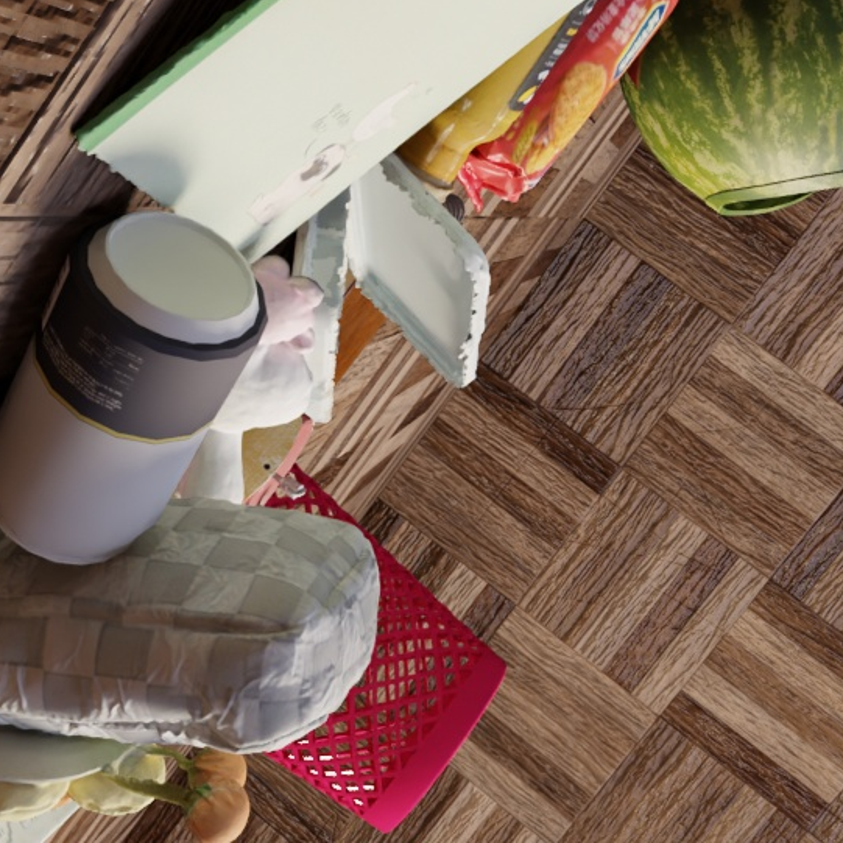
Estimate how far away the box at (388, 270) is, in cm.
67.5
